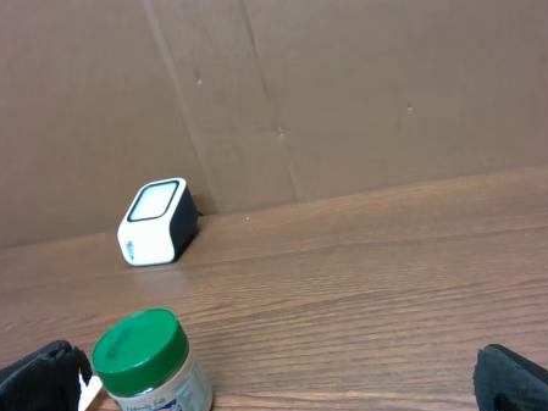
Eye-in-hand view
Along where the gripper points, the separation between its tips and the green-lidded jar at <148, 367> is 0.13 m.
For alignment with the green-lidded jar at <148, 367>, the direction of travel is left.
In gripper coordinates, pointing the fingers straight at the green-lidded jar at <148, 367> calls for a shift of 0.09 m left and 0.13 m down.
